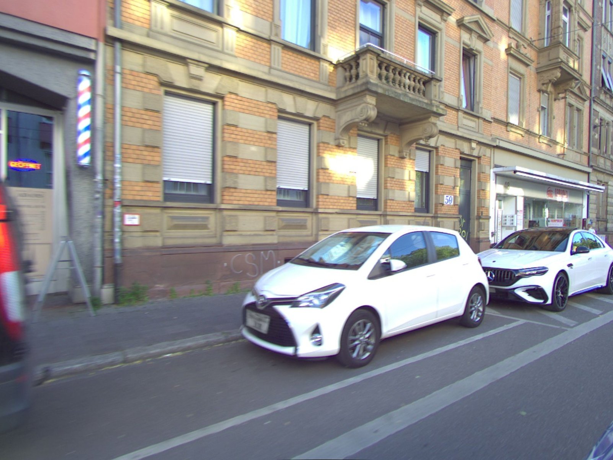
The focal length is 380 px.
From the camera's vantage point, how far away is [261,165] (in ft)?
26.9

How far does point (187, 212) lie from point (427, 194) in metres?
7.90

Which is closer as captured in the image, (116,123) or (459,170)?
(116,123)

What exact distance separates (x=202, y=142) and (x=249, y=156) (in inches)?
38.2

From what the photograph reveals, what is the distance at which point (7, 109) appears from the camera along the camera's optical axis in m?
6.62

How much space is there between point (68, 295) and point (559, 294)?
348 inches

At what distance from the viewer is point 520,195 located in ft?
50.5

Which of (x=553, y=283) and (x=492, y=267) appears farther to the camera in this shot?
(x=492, y=267)

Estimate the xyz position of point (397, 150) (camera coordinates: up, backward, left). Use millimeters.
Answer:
(2203, -10822, -2614)

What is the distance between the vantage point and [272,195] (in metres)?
8.43

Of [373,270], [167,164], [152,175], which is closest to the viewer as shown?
[373,270]

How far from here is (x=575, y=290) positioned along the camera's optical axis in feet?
23.3

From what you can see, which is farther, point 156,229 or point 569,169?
point 569,169

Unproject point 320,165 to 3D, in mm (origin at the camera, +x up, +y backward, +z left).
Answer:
(1508, -9203, -353)

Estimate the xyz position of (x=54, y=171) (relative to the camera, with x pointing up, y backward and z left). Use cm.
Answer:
(97, -680, 434)

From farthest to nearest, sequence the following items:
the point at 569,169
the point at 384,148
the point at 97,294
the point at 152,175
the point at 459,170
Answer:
1. the point at 569,169
2. the point at 459,170
3. the point at 384,148
4. the point at 152,175
5. the point at 97,294

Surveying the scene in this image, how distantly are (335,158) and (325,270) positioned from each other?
18.2 feet

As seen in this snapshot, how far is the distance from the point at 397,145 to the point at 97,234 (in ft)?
25.7

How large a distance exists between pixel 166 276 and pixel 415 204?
325 inches

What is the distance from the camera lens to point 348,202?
32.0 feet

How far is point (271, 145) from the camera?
8386 mm

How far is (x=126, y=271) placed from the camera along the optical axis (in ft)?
21.9

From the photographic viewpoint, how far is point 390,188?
10.7m
